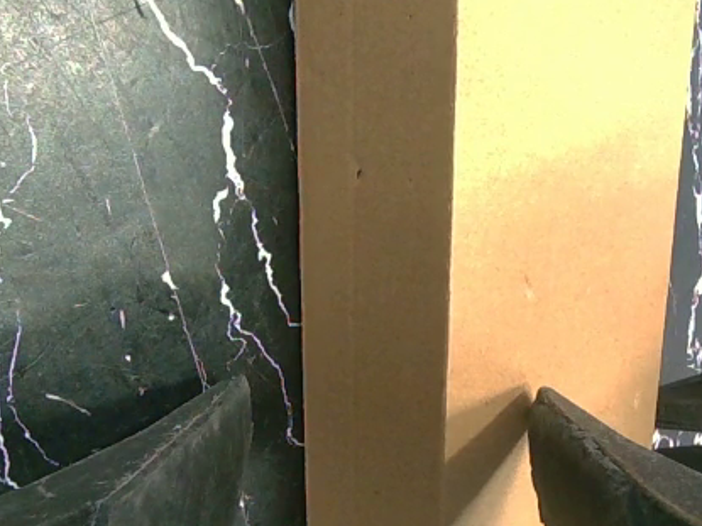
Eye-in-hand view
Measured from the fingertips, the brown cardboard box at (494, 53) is 3.0in away.
